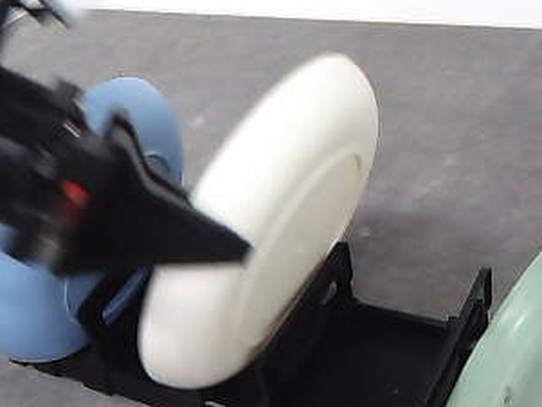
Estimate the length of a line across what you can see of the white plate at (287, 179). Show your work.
Actual span ~ 17.6 cm
Edges: (151, 377), (363, 74)
Span in the image = sqrt((363 - 151)**2 + (377 - 74)**2) = 370 px
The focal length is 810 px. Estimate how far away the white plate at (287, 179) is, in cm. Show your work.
Distance from the camera = focal length * actual span / span in the image = 810 * 17.6 / 370 = 38.5 cm
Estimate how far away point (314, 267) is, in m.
0.447
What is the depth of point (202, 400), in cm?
49.4
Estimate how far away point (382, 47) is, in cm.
78.8
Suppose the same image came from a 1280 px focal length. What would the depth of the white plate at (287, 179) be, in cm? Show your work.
Distance from the camera = focal length * actual span / span in the image = 1280 * 17.6 / 370 = 60.9 cm
